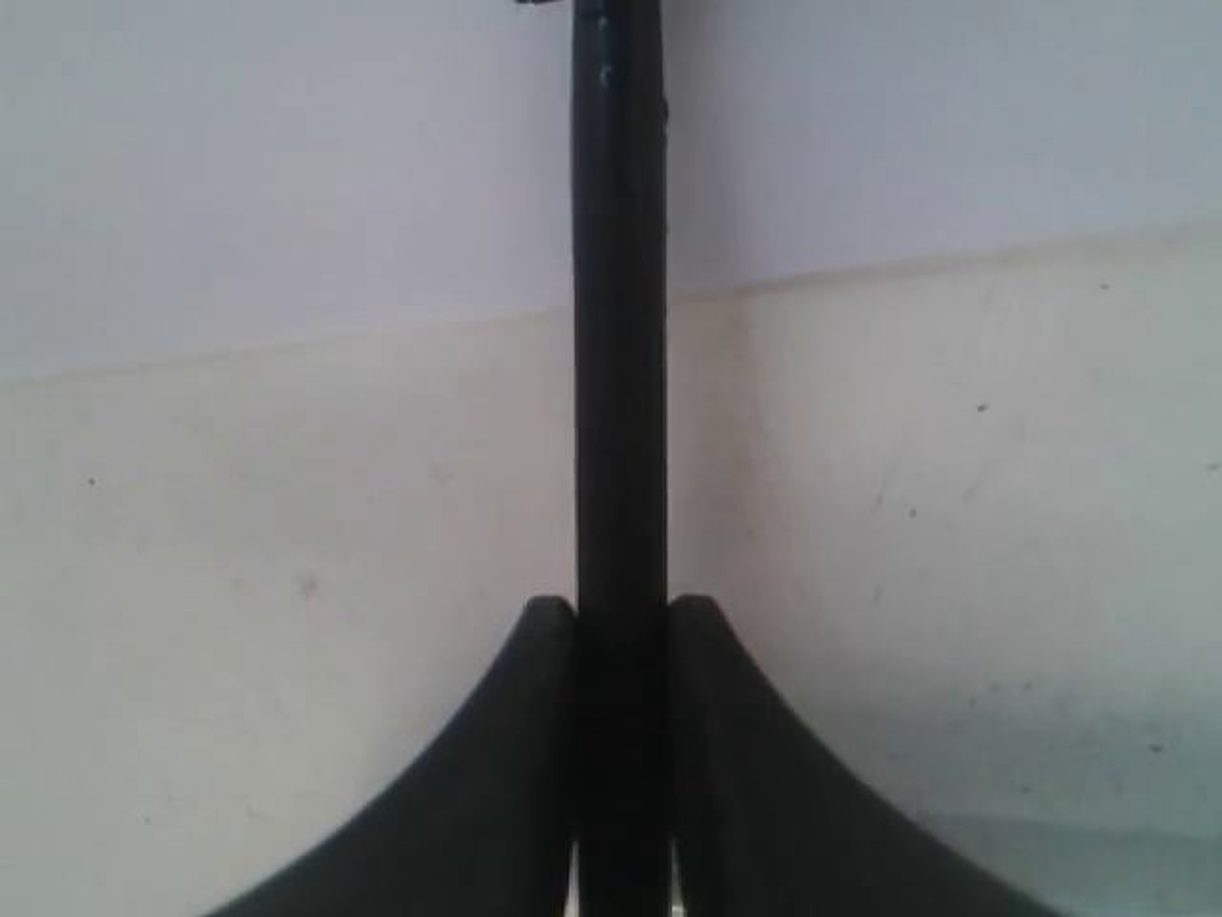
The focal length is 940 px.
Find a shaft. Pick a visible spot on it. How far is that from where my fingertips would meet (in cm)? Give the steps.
Where the fingertips would meet: pixel (620, 666), depth ~ 12.0 cm
Shaft: pixel (623, 344), depth ~ 10.3 cm
Forward = object depth - fingertip depth = 10.3 - 12.0 = -1.7 cm
Right of the fingertips ~ 0.0 cm
Down from the fingertips ~ -4.0 cm
Distance = sqrt(forward**2 + right**2 + down**2) = sqrt((-1.7)**2 + 0.0**2 + (-4.0)**2) = 4.3 cm
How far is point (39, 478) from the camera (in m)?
0.173
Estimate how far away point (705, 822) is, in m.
0.083
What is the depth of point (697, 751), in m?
0.087
